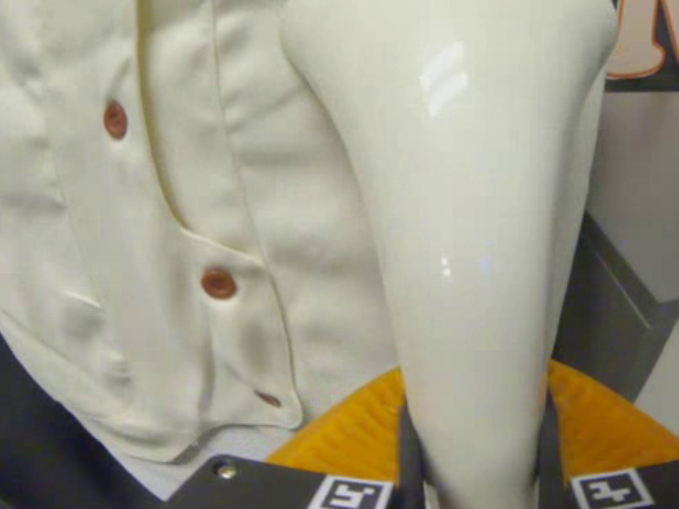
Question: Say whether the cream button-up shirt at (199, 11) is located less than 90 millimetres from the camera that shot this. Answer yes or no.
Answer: No.

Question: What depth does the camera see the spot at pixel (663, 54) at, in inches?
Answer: The camera is 16.6 inches from the spot at pixel (663, 54).

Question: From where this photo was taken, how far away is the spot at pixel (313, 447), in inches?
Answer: Estimated at 4.0 inches.

